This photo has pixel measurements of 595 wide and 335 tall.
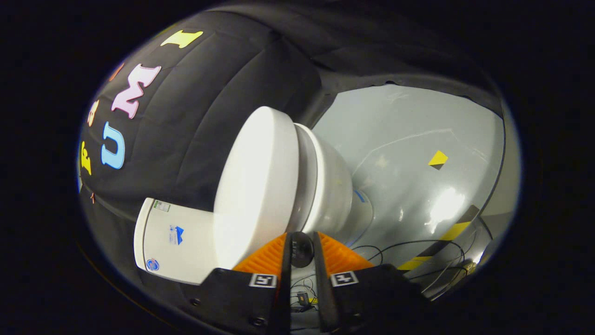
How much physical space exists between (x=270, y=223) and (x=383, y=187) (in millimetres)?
331

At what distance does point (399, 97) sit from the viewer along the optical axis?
1.301 feet

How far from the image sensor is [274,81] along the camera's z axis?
61.5cm

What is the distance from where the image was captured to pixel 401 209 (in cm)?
29.5

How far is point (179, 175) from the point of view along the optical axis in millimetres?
635

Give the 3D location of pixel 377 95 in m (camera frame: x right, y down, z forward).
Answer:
(0.301, -0.357, 0.474)

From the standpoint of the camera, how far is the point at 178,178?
64.2 cm

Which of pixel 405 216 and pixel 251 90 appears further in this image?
pixel 251 90

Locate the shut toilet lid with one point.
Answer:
[255,186]

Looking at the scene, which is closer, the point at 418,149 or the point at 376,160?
the point at 418,149

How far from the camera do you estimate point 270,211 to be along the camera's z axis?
5.16 inches

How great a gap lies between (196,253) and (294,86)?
0.887 meters

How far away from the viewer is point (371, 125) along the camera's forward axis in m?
0.460

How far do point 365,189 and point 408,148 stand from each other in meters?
0.183

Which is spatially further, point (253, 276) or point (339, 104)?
point (339, 104)

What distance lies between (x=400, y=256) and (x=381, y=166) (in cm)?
27.8

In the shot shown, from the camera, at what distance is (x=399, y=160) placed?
34.6cm

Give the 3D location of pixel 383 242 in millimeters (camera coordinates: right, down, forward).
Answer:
(195, 187, 291)
